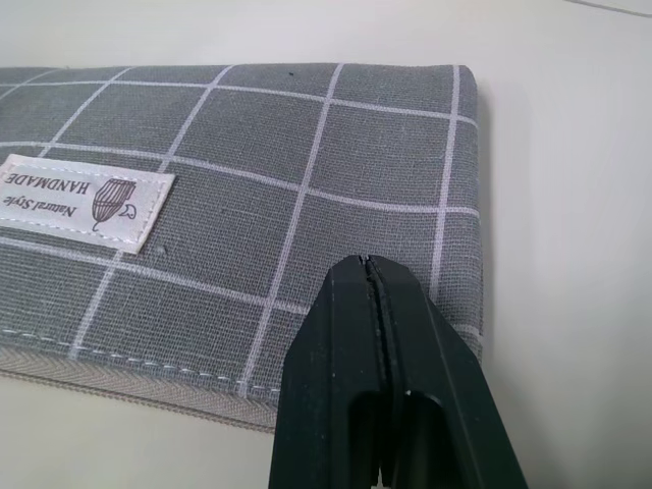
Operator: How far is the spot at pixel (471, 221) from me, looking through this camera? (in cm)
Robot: approximately 10.6 centimetres
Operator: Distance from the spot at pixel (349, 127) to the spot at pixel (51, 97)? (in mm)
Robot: approximately 108 millimetres
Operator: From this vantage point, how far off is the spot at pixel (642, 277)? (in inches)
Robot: approximately 4.1 inches
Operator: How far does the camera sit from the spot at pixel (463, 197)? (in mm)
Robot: approximately 111 millimetres
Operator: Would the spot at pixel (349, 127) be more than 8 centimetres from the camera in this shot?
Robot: yes
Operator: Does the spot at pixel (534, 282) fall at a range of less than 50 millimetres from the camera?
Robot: no
